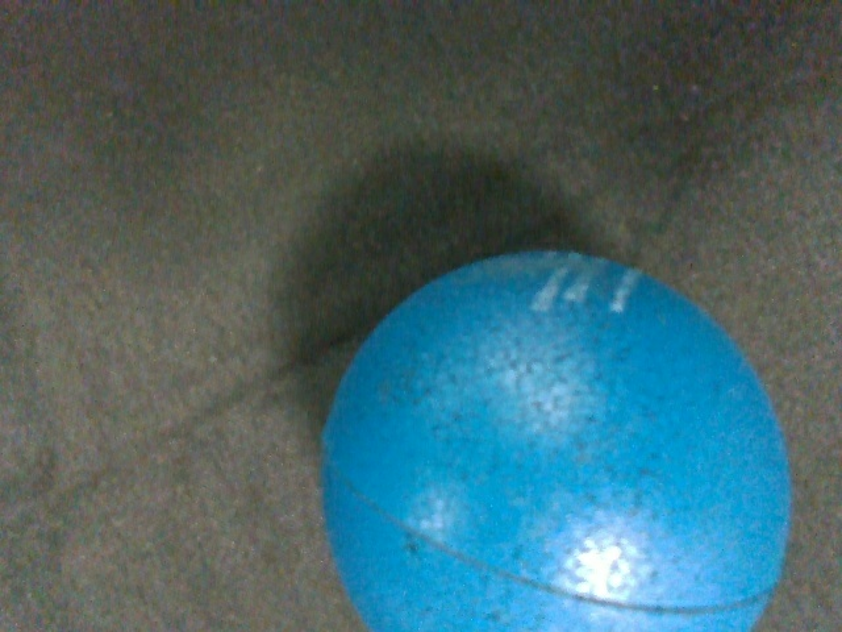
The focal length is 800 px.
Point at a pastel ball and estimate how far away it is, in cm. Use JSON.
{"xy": [554, 450], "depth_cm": 8.2}
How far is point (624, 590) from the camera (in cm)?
8.1
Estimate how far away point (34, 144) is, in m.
0.15
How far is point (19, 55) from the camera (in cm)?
14.6
